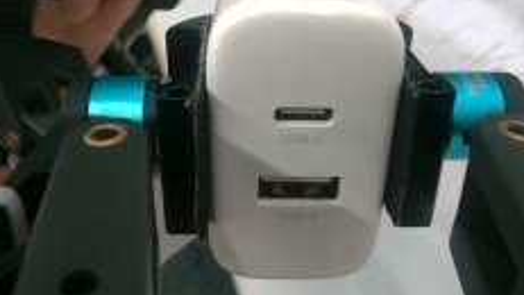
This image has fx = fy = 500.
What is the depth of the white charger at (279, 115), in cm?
8.7
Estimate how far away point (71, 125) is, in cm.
8.6
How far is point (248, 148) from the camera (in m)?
0.088
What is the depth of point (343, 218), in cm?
9.3
